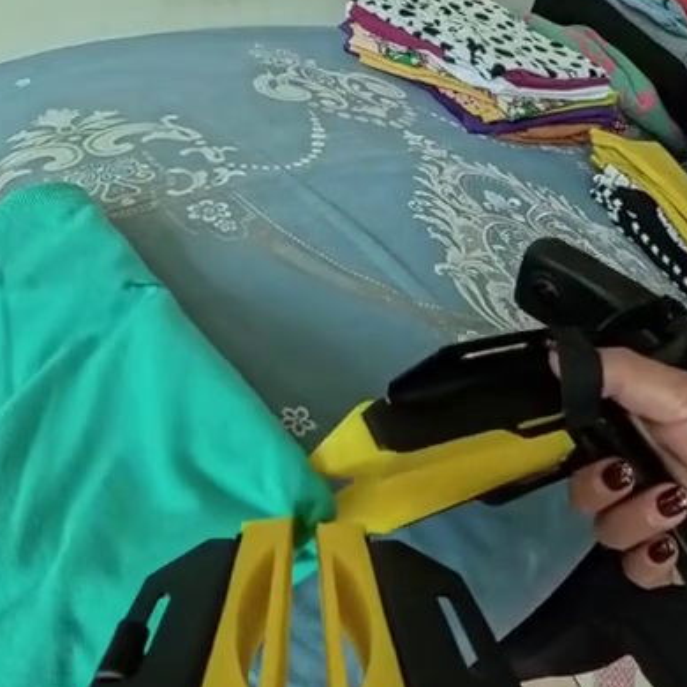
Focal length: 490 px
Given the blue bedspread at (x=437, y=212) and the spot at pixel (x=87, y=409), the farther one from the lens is the blue bedspread at (x=437, y=212).
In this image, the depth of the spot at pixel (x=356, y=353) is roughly 54.3 centimeters.
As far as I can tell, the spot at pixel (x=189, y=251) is 60.3 centimeters from the camera.
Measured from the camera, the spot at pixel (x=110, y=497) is 32.5 centimeters away.
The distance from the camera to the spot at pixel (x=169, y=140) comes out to 79.5 centimeters.
